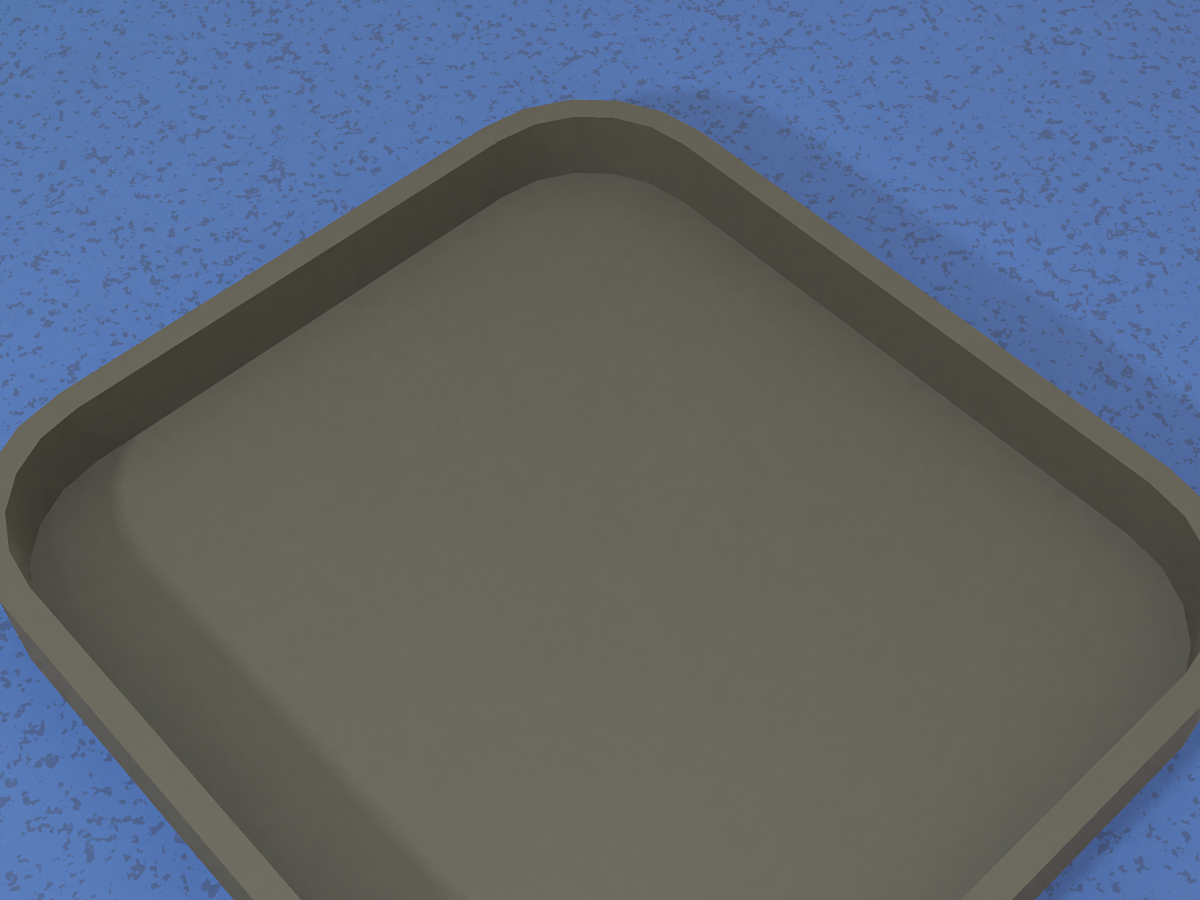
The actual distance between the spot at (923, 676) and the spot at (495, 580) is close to 8 centimetres.
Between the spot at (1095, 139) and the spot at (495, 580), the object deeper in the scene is the spot at (1095, 139).
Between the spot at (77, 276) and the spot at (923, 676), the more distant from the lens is the spot at (77, 276).
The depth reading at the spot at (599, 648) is 30 centimetres.
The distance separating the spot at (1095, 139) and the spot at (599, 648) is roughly 17 centimetres.
